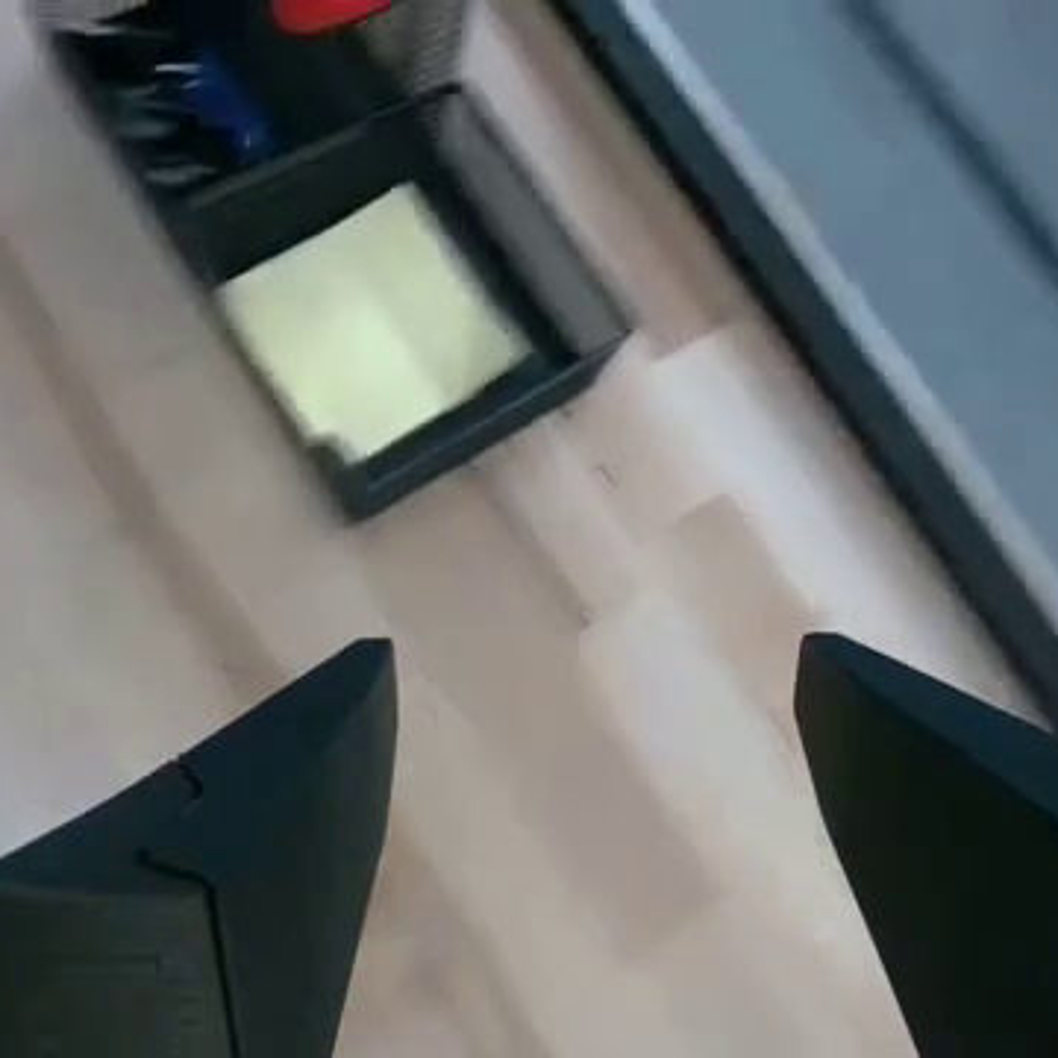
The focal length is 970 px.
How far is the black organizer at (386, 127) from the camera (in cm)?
31.6
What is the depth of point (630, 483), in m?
0.345
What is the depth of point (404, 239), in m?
0.344
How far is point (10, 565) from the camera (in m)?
0.294
